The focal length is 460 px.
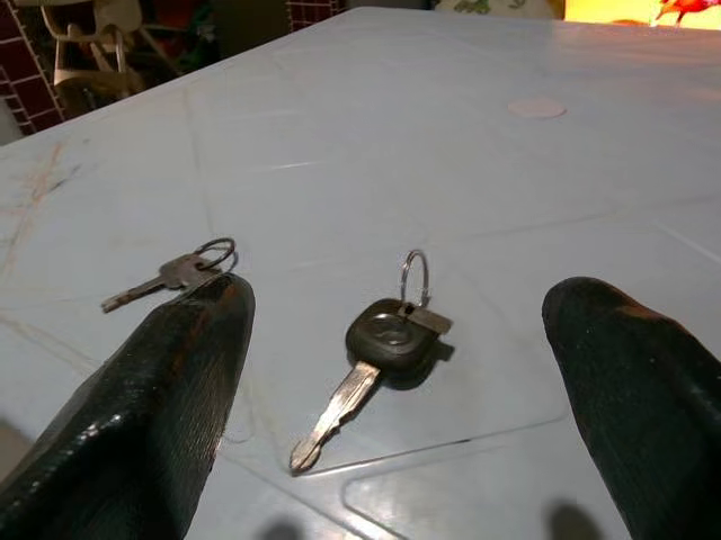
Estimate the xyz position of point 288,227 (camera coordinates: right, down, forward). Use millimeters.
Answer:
(-41, -22, 266)

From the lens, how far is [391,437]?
161mm

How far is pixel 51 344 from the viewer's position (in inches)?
8.18

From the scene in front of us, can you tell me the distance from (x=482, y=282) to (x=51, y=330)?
0.207 m

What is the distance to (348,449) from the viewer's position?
0.159 meters

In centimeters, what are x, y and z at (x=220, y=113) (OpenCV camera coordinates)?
(-13.2, -14.5, 43.2)

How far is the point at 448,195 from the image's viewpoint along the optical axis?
0.285m

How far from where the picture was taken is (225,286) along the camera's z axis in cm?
9.2

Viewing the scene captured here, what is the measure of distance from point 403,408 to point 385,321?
3.7 cm

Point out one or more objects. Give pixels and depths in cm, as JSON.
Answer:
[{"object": "black-headed key", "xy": [388, 336], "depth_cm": 18.6}]

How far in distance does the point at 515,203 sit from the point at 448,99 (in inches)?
7.45

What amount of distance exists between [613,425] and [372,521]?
0.091 metres

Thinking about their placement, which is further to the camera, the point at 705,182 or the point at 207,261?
the point at 705,182

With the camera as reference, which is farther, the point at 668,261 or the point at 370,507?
the point at 668,261

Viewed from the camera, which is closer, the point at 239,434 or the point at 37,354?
the point at 239,434

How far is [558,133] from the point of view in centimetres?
35.1

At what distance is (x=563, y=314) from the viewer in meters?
0.095

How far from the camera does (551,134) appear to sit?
0.349m
